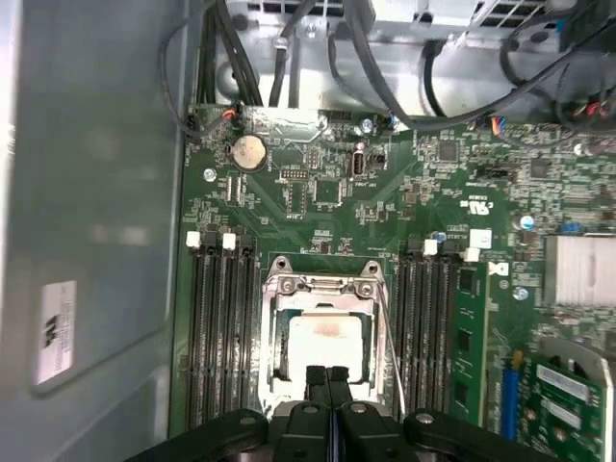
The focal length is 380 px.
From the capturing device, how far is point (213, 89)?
0.249 m

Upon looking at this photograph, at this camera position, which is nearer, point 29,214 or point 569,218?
point 29,214

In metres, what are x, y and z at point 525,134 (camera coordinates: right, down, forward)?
(0.138, -0.063, 0.237)

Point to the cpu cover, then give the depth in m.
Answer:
(323, 286), 0.227 m

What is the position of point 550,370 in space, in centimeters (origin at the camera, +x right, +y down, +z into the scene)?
(12.7, 7.0, 19.6)

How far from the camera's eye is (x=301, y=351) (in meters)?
0.223

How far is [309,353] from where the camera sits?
223 millimetres

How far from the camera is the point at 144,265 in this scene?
0.619ft

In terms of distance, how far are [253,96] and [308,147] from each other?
5.1 centimetres

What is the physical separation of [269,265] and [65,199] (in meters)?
0.129

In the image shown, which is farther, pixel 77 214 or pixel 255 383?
pixel 255 383

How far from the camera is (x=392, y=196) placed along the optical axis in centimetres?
23.5

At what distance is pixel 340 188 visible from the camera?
0.234m

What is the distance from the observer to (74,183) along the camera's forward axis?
0.402 feet

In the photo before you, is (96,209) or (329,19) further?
(329,19)

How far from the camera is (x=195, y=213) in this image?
232 millimetres

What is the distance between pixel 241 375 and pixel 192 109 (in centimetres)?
16.4

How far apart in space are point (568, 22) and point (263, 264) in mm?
205
